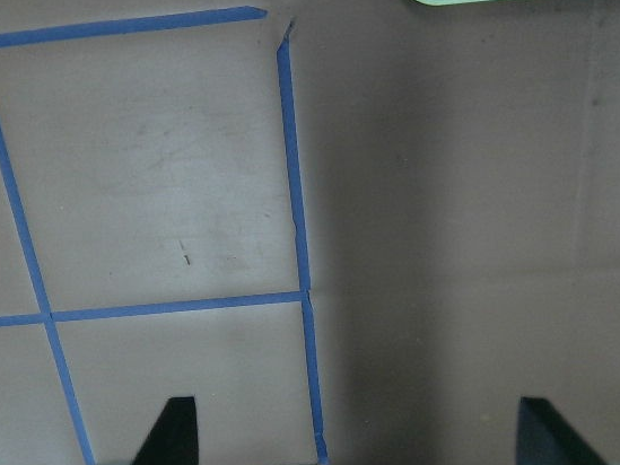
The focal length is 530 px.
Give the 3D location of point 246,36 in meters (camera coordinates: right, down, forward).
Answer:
(-0.049, -0.152, 0.411)

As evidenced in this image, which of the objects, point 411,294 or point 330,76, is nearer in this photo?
point 330,76

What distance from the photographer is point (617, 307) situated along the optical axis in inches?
19.37

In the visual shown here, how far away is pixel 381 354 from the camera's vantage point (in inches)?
20.02

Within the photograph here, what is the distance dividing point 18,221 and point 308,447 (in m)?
0.355

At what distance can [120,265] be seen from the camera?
0.476 meters

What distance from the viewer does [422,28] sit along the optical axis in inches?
16.14

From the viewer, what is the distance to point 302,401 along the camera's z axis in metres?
0.527

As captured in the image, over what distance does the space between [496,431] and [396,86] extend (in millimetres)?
364

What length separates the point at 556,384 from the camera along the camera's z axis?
20.49 inches

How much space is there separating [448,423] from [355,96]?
1.119 ft

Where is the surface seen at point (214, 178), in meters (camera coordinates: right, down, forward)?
(-0.081, -0.046, 0.449)

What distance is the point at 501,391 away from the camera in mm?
523

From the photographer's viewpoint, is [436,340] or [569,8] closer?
[569,8]

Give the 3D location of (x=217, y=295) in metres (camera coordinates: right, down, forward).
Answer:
(-0.085, 0.058, 0.486)

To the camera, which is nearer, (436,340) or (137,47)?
(137,47)

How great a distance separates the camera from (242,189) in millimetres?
452

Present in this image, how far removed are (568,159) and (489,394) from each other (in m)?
0.240

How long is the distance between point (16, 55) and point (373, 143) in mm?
292

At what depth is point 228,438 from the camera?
1.781 feet

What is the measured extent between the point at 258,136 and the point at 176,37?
97mm
